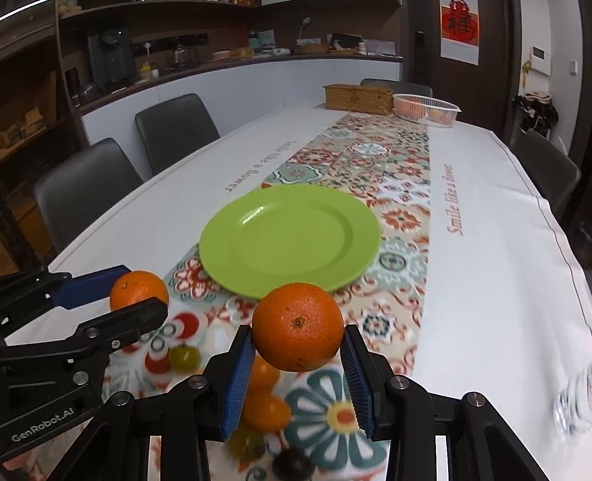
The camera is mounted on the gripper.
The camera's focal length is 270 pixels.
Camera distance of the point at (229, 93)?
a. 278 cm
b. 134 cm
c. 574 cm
b

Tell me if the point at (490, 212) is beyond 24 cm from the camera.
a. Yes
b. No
a

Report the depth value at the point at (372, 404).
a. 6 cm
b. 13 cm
a

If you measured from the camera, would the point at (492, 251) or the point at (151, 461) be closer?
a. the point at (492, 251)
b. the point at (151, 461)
b

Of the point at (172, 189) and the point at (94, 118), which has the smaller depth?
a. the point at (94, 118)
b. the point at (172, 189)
b

